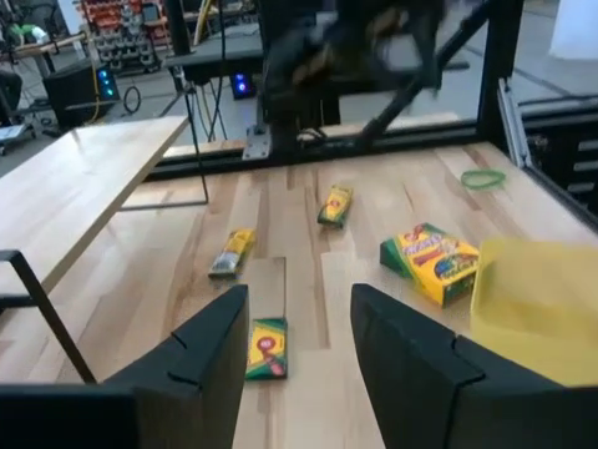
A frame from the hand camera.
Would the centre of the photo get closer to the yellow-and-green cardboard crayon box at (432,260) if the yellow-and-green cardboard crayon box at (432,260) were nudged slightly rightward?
no
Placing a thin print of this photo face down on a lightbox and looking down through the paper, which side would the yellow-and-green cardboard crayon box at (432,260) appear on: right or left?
left
